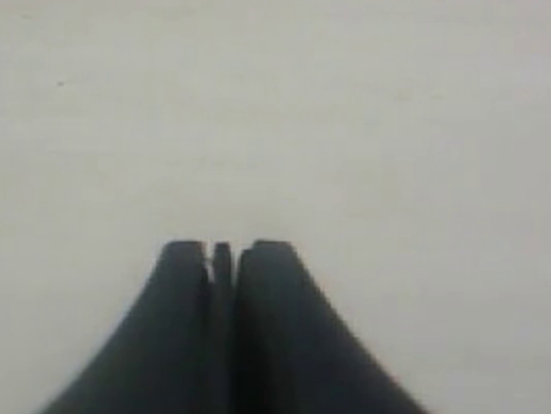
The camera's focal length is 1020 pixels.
Check which of the point at (50, 240) and the point at (61, 92) is farther from the camera. Use a full sentence.
Answer:
Of the pair the point at (50, 240) and the point at (61, 92), the one farther out is the point at (61, 92).
What is the depth value of the point at (308, 92)? Use a full sentence.
Answer:
The distance between the lens and the point at (308, 92) is 48.7cm.
Estimate, in the real 3D scene, the distance from the point at (308, 92) to the point at (344, 125). Use a full sentence.
Answer:
A string stretched from the point at (308, 92) to the point at (344, 125) would measure 3.0cm.
Tell me how far into the scene the point at (425, 132) sits, measured from the camera. Use a full sentence.
Answer:
In this image, the depth of the point at (425, 132) is roughly 46.3cm.
What is the distance between the camera and the point at (63, 115)? Use a full sentence.
Answer:
Looking through the camera, the point at (63, 115) is about 47.2cm away.
Using depth, how far is the point at (148, 132) from the point at (425, 132)? Use a full sentence.
Answer:
As the crow flies, the point at (148, 132) to the point at (425, 132) is 12.5cm.
Depth estimate for the point at (148, 132), please. Use a full sentence.
Answer:
The z-distance from the camera to the point at (148, 132) is 46.3cm.
distance from camera to the point at (344, 125)? Use a full sentence.
Answer:
The camera is separated from the point at (344, 125) by 46.7cm.
